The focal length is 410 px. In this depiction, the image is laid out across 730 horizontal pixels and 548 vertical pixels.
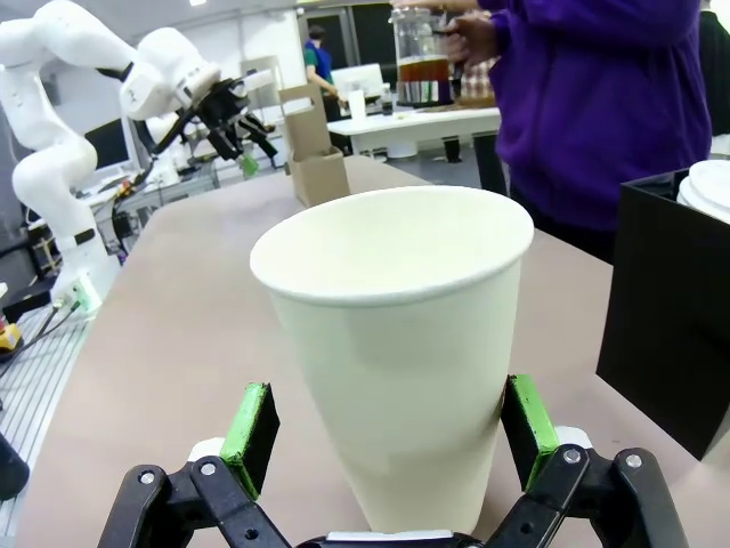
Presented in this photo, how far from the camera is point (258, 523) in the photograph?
73mm

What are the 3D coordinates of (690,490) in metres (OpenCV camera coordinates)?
(0.188, 0.119, 0.163)

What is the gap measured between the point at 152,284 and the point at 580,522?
58.4 cm

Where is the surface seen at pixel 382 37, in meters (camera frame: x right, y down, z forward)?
(0.287, -3.827, 5.706)

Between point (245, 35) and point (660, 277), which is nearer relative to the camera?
point (660, 277)

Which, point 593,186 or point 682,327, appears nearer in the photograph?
point 682,327

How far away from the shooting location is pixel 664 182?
22.4cm

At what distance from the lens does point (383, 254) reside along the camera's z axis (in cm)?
14.1

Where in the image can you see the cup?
[399, 344]

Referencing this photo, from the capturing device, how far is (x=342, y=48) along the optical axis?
18.720 ft

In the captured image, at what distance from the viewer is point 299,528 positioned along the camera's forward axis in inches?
8.05

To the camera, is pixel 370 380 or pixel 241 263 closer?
pixel 370 380

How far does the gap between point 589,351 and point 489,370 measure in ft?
0.768

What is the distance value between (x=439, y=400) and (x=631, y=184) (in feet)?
0.636

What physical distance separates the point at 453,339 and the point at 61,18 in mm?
940

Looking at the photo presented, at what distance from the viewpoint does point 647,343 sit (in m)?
0.213

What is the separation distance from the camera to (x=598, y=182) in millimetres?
459

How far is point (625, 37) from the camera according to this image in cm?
33.9
